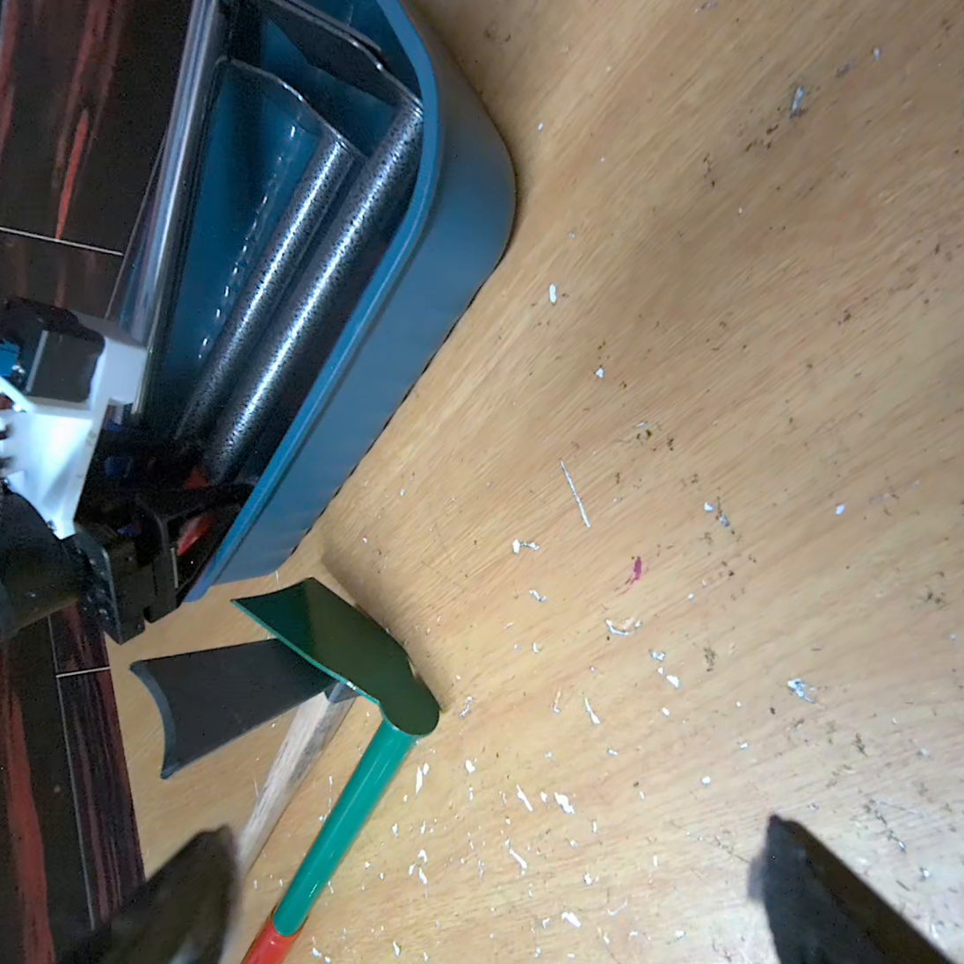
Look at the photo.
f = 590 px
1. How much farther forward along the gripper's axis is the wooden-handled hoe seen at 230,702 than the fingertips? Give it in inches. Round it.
Around 7 inches
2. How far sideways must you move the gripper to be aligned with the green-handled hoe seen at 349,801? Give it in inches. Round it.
3 inches left
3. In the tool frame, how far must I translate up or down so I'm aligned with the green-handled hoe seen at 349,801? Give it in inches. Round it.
8 inches down
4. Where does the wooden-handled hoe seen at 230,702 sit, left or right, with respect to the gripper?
Left
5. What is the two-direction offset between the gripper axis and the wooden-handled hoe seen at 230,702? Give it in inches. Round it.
5 inches left, 5 inches down
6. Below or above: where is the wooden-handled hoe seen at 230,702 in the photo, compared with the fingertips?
Above
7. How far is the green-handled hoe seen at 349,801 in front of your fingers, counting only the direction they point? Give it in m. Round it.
Around 0.19 metres
